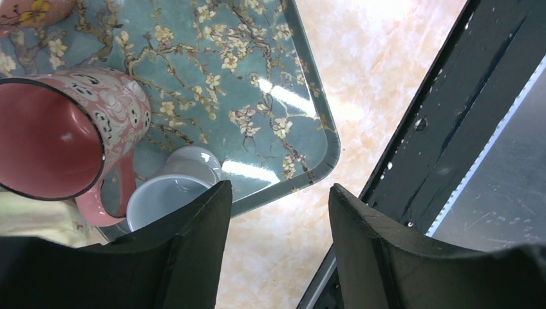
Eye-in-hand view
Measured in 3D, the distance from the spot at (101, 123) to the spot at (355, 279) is 7.4 in.
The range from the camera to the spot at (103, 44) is 10.7 in.
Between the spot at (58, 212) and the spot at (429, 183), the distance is 17.5 in.
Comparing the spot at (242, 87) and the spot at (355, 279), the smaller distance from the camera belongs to the spot at (355, 279).
